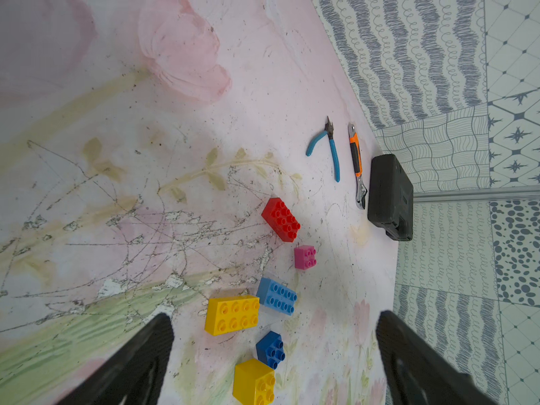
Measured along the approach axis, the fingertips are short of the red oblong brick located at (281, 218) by 21.6 cm.
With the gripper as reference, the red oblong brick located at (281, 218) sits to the right.
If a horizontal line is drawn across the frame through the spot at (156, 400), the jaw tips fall above it.
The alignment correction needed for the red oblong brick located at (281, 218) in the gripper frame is 1.0 cm right and 8.5 cm down.
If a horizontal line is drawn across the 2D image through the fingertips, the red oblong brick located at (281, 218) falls above it.
